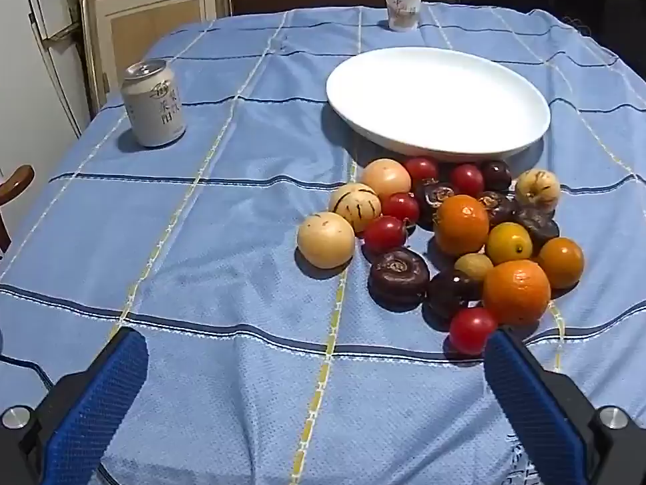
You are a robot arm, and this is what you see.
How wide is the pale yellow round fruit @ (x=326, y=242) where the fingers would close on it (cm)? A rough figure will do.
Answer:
About 4 cm across.
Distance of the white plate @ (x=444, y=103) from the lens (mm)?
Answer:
The camera is 464 mm from the white plate @ (x=444, y=103).
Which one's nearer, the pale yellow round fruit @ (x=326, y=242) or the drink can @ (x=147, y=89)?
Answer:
That would be the pale yellow round fruit.
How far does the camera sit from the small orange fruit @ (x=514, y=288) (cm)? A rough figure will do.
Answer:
It's roughly 23 cm from the lens.
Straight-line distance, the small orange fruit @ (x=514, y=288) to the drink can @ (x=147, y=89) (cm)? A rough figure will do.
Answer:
The distance is about 39 cm.
